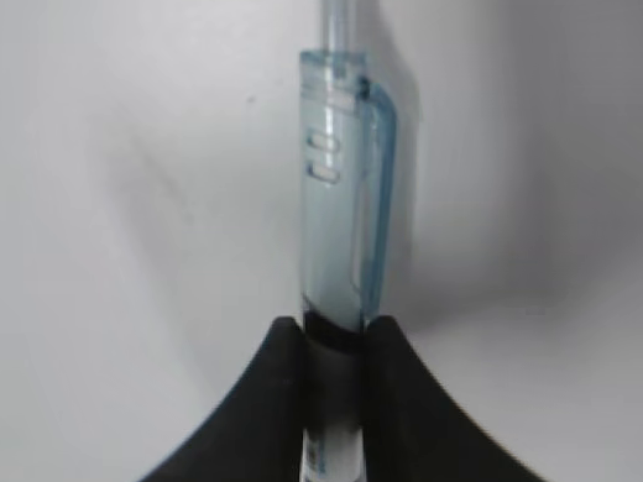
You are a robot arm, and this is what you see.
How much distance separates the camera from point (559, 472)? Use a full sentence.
Point (559, 472) is at a depth of 14.6 cm.
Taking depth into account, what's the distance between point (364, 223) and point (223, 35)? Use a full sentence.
The segment joining point (364, 223) and point (223, 35) has a length of 4.1 cm.
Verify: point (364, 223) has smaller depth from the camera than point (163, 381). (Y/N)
Y
